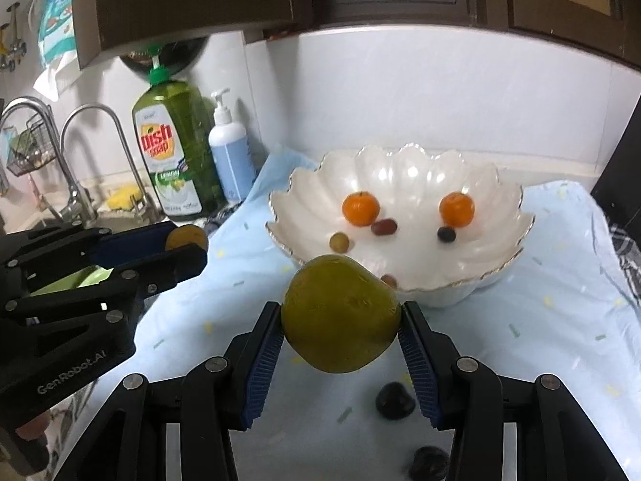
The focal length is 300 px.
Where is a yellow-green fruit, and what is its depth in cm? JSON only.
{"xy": [340, 316], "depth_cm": 9.9}
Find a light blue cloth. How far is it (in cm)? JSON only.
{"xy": [319, 455], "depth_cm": 16.0}
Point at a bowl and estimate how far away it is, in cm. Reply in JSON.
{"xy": [433, 273], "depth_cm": 28.8}
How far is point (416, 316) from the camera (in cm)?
10.2
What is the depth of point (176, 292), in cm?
30.0
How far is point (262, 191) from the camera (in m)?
0.45
